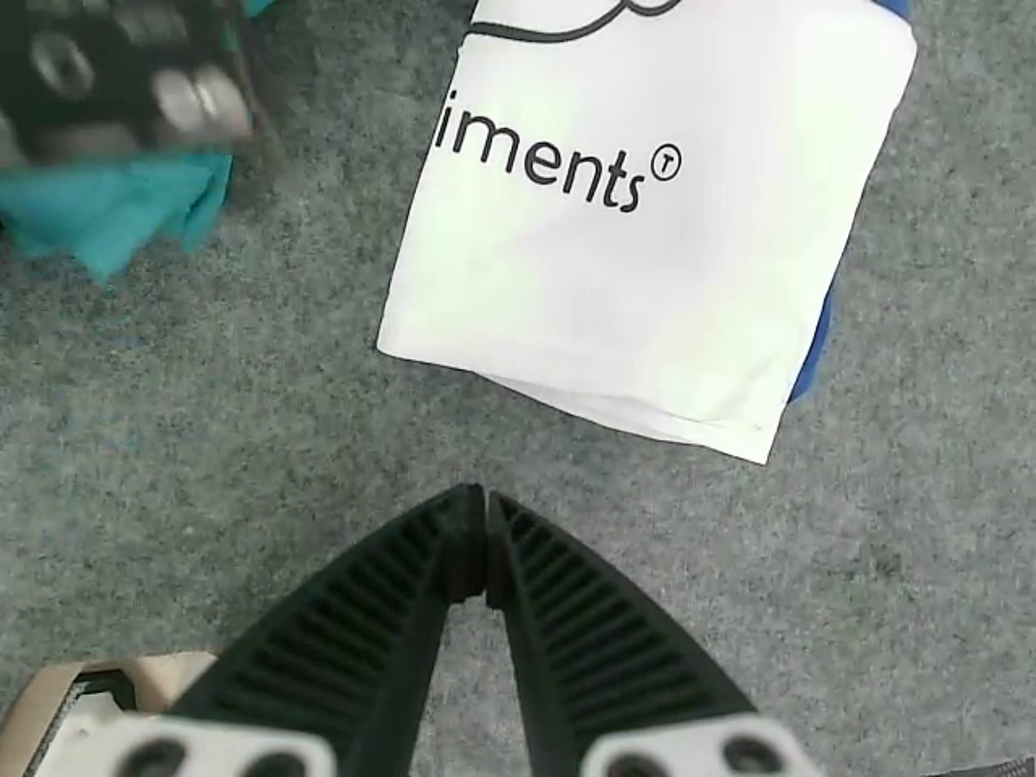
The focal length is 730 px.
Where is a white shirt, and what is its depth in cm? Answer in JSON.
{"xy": [649, 245], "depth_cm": 24.4}
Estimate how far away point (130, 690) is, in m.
0.251
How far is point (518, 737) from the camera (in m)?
0.282
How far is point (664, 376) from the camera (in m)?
0.243
